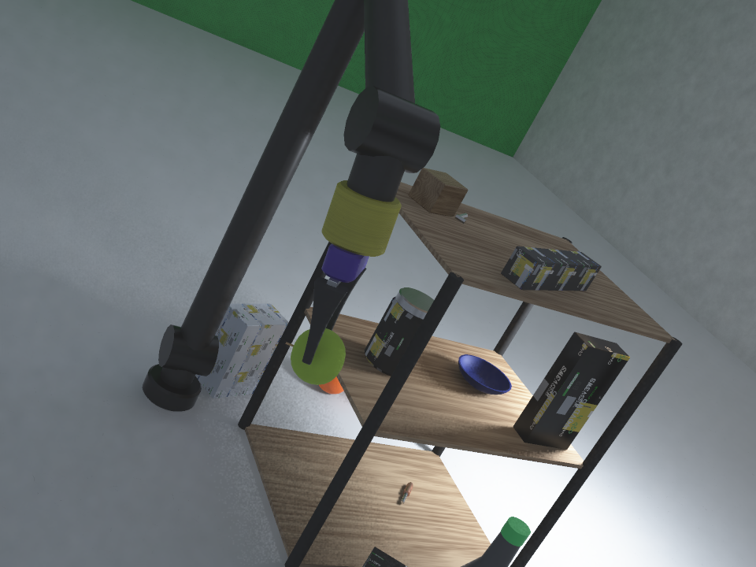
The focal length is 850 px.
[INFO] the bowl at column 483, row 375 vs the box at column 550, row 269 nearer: the box
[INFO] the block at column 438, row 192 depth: 1.21 metres
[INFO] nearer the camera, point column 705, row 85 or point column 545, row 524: point column 545, row 524
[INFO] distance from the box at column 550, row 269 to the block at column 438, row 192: 0.20 metres
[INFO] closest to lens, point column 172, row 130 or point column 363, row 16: point column 363, row 16
